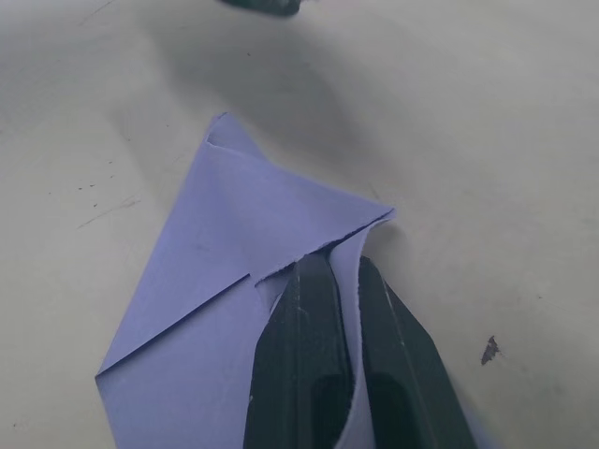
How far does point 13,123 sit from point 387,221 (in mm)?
169

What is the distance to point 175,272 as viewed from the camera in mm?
105

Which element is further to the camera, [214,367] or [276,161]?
[276,161]

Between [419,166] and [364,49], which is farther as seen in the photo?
[364,49]

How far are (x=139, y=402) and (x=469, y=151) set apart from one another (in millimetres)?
125

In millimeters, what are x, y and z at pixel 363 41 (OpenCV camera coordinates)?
(29, -82, 166)

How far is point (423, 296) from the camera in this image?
99mm

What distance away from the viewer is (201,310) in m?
0.098

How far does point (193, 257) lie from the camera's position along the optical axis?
10.7 centimetres

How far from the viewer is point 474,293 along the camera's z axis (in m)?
0.099

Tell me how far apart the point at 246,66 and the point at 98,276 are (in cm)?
10.9

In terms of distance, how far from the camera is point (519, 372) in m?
0.088

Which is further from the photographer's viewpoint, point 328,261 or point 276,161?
point 276,161

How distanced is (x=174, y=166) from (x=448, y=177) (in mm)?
97

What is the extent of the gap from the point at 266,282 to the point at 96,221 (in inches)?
2.77

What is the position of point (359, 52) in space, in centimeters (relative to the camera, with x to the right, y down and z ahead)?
(2.7, -7.5, 16.2)

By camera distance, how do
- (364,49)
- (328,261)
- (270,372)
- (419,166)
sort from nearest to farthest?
(270,372) → (328,261) → (419,166) → (364,49)

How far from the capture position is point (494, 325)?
9.4 centimetres

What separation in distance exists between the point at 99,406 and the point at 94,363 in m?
0.011

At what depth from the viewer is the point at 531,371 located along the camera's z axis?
0.088 meters

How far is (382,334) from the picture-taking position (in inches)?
2.52

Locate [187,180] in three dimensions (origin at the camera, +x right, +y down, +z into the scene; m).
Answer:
(-0.039, -0.015, 0.128)

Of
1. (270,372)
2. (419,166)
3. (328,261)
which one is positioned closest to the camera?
(270,372)
